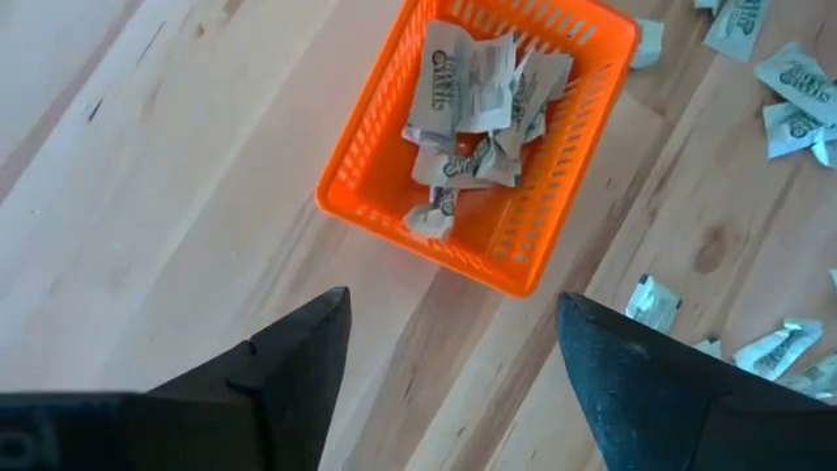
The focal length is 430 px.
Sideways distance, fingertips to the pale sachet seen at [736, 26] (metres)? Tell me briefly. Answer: Something like 0.202 metres to the right.
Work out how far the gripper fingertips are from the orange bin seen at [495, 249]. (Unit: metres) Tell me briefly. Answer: Distance is 0.150 metres.
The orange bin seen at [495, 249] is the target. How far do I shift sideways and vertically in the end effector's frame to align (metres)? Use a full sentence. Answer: The gripper should go 0.034 metres to the right and 0.037 metres down.
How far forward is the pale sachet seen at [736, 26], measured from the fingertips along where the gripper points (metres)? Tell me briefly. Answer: 0.219 metres in the pointing direction.
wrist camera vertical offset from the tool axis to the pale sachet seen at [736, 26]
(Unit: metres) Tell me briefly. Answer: Offset is 0.094 metres up.
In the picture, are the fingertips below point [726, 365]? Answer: No.
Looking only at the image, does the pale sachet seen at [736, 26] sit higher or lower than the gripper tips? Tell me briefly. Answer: In the image, the pale sachet seen at [736, 26] appears higher than the gripper tips.
